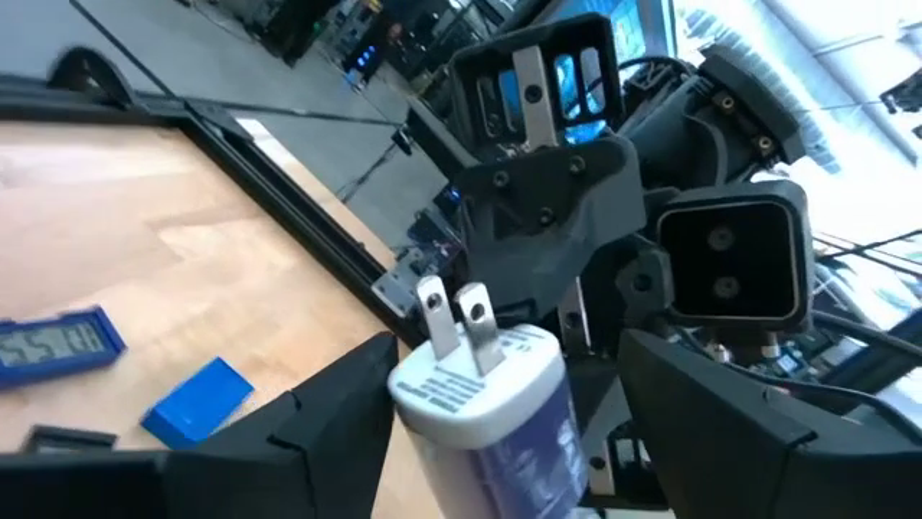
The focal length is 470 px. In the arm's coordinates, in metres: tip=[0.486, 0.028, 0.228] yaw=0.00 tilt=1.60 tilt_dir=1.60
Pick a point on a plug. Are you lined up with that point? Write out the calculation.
Plug: at (483, 397)
Where the gripper would land if it went straight down: (508, 346)
Error right in the picture ≈ -0.008 m
Error up in the picture ≈ -0.028 m
Picture right, in the arm's axes = (cos(yaw), sin(yaw)) = (cos(0.00), sin(0.00)) = (1.000, 0.000)
Picture up, in the arm's axes = (-sin(yaw), cos(yaw)) = (0.000, 1.000)
Move = error right * picture right + error up * picture up = -0.008 * (1.000, 0.000) + (-0.028) * (0.000, 1.000) = (-0.008, -0.028) m
New position = tip + move = (0.486, 0.028) + (-0.008, -0.028) = (0.478, 0.000) m
Distance to move = sqrt((-0.008)^2 + (-0.028)^2) = 0.029 m
Lined up (within 0.02 m)? 0.029 >= 0.02, so no
